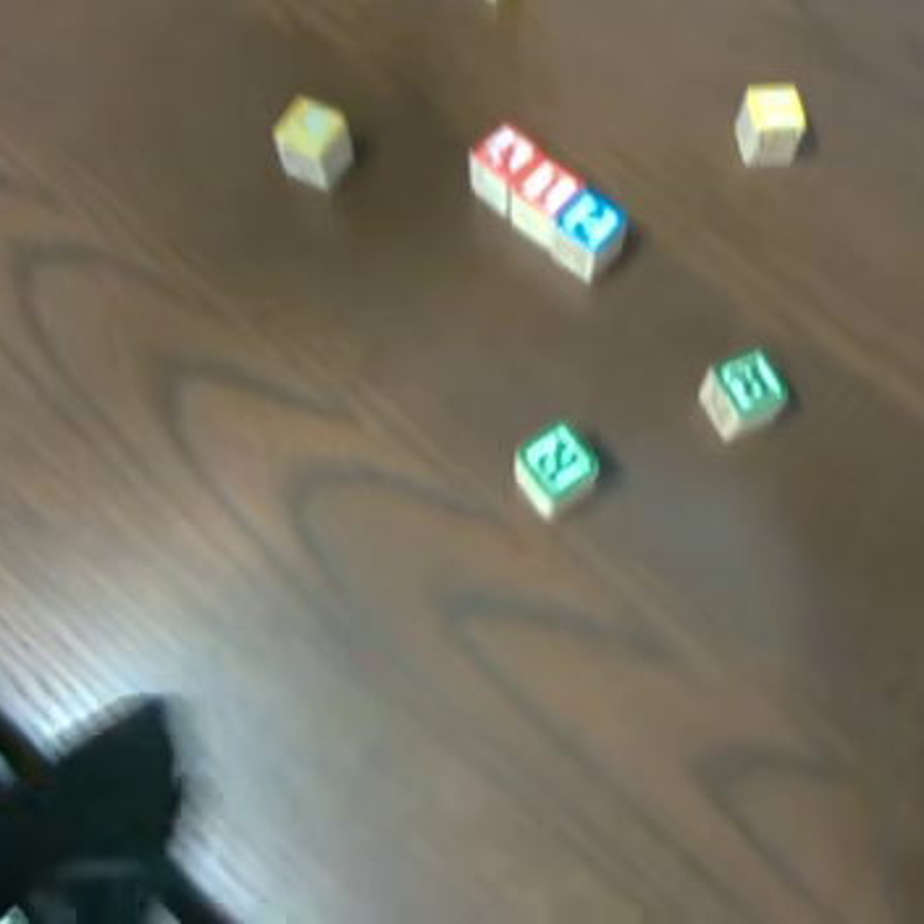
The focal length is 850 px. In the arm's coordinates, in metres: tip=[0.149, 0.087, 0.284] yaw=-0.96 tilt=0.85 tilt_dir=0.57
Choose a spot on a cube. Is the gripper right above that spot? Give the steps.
Cube: pixel (744, 389)
Where the gripper would land: (522, 807)
Gap right in the image ~ 0.104 m
Gap up in the image ~ 0.188 m
Image right, in the arm's axes = (cos(yaw), sin(yaw)) = (cos(-0.96), sin(-0.96)) = (0.574, -0.819)
Image up, in the arm's axes = (-sin(yaw), cos(yaw)) = (0.819, 0.574)
Move = gap right * image right + gap up * image up = 0.104 * (0.574, -0.819) + 0.188 * (0.819, 0.574) = (0.214, 0.023) m
New position = tip + move = (0.149, 0.087) + (0.214, 0.023) = (0.363, 0.110) m
Length of the move = sqrt(0.214**2 + 0.023**2) = 0.215 m
Lined up (within 0.02 m)? 0.215 >= 0.02, so no
